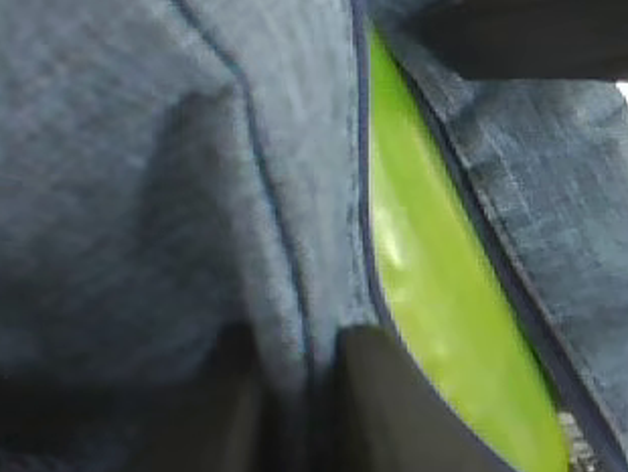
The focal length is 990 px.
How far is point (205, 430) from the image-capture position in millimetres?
92

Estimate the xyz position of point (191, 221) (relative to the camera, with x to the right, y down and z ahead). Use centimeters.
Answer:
(-1.3, -0.1, 10.6)

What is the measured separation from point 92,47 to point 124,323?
0.037m

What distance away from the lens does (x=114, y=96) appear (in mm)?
98

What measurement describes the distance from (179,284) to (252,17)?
3.3 cm

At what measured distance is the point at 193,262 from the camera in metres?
0.110

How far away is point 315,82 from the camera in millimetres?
102

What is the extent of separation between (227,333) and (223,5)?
0.134ft

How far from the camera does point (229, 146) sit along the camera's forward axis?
95 mm

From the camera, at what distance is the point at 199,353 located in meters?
0.120

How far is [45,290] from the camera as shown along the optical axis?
0.117 m

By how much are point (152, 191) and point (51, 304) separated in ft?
0.074

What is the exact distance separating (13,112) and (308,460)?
46 millimetres

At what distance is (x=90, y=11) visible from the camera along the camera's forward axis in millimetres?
92

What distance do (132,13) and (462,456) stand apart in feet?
0.164

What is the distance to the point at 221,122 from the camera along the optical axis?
3.75 inches

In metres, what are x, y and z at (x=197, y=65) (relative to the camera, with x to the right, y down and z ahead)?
(-0.011, -0.016, 0.093)

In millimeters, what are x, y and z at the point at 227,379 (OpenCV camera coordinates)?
(-9, 14, 102)
